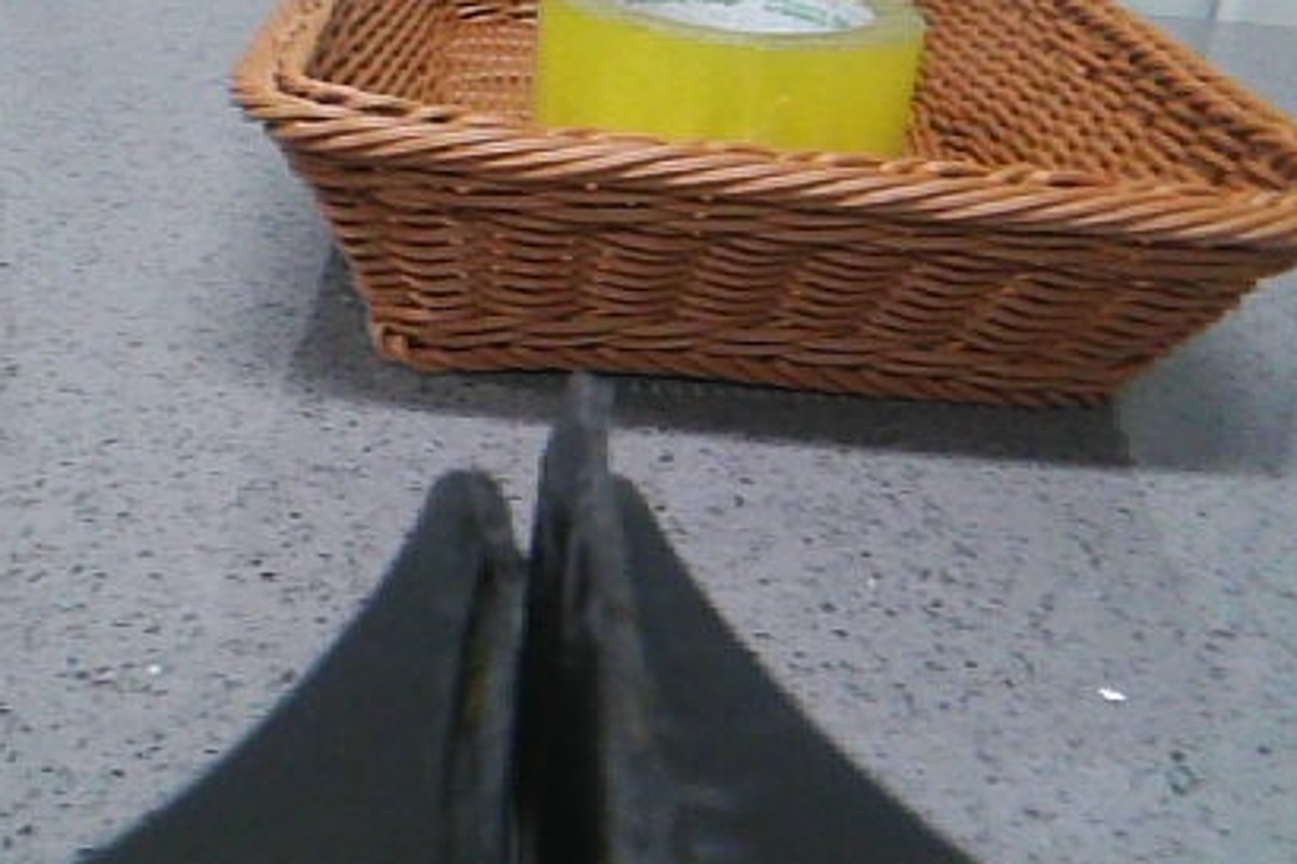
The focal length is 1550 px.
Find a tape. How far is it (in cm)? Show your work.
Pixel: (684, 49)
Endpoints: (539, 34), (914, 68)
Size in the image = √((914 − 539)² + (68 − 34)²) = 377 px
Real size ≈ 10.3 cm
Distance from the camera = focal length × real size ÷ size in the image = 1550 × 10.3 ÷ 377 = 42.3 cm
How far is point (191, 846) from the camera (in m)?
0.065
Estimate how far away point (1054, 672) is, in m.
0.270
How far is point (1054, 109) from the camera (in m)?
0.458
